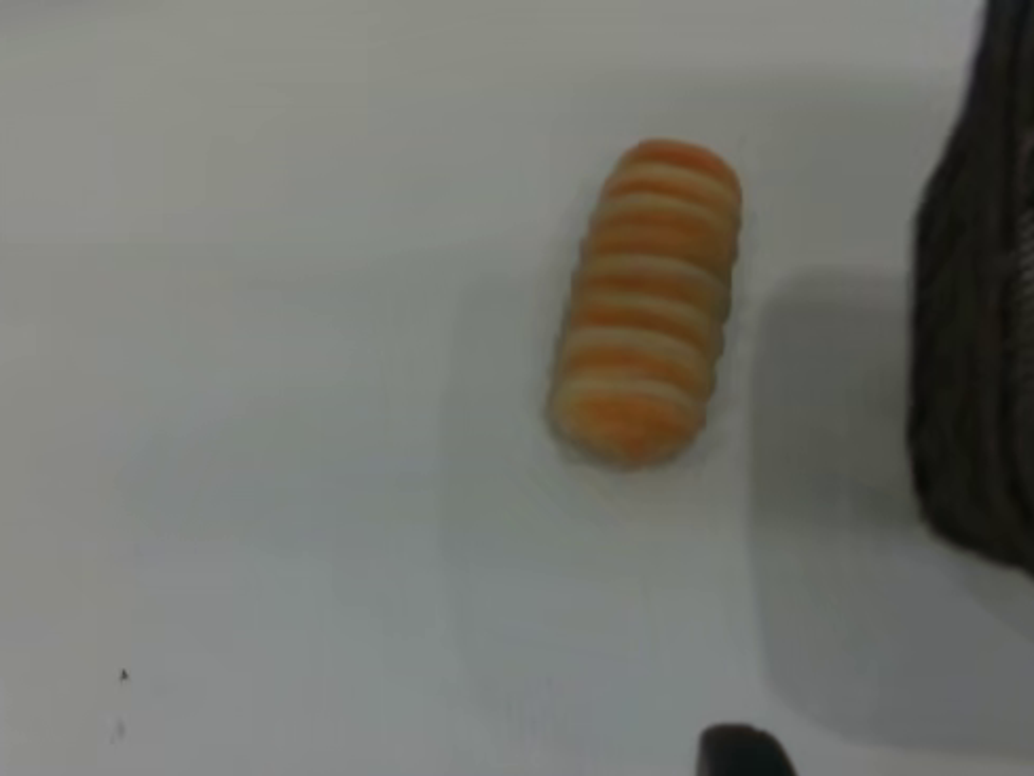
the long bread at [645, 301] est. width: 6.5 cm
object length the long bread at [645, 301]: 14.5 cm
